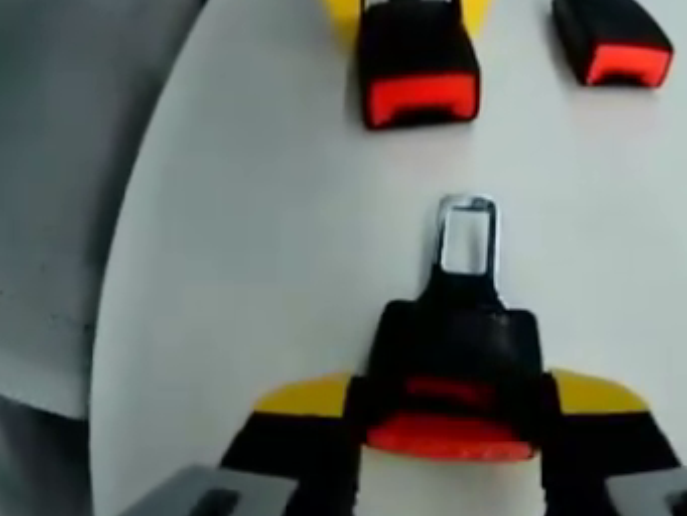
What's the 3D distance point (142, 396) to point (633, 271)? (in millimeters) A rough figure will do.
About 190 millimeters.

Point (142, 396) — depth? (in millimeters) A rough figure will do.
About 146 millimeters.

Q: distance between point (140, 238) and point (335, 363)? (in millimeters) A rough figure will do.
About 103 millimeters.

